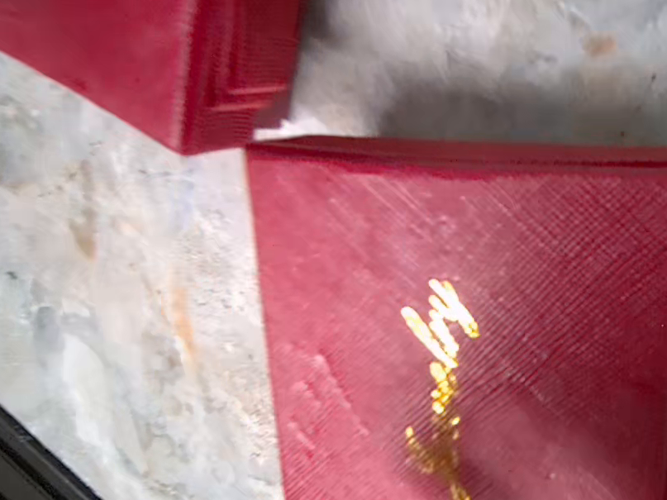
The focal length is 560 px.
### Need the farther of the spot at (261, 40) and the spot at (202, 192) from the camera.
the spot at (202, 192)

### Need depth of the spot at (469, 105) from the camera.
122 mm

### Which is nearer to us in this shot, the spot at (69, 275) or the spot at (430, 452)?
the spot at (430, 452)

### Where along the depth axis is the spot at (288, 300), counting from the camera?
118 mm

